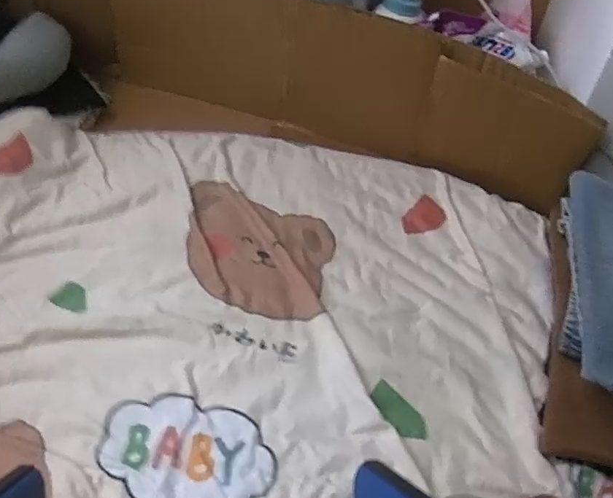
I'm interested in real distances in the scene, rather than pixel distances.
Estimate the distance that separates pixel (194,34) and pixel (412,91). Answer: 12 in
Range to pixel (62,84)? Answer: 27 in
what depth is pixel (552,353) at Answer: 21 in
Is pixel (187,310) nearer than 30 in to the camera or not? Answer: yes
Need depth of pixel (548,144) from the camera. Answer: 24 in
